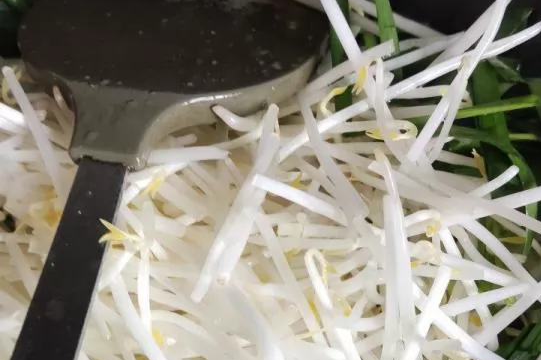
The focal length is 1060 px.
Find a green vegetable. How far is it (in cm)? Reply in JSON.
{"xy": [493, 109], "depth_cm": 34.8}
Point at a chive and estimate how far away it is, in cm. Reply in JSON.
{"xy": [513, 159], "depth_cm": 34.7}
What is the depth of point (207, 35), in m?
0.358
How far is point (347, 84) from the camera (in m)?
0.354
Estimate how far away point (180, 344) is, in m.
0.333
